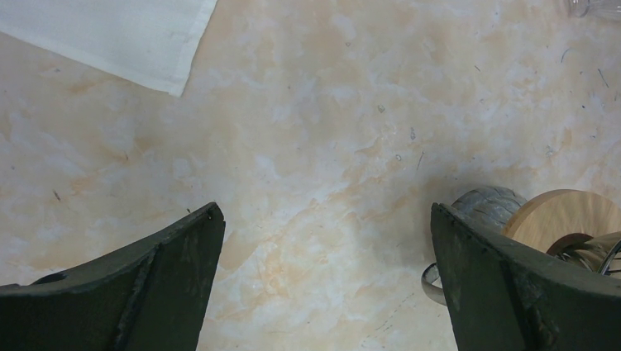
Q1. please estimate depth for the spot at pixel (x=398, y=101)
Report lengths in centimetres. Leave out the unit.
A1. 32

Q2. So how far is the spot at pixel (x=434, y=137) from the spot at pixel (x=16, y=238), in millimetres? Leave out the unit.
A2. 344

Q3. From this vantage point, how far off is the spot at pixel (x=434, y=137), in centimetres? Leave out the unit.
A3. 33

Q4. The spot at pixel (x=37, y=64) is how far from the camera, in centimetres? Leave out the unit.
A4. 26

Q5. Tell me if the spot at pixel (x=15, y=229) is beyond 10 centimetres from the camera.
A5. yes

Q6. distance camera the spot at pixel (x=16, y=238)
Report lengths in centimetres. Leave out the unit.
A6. 27

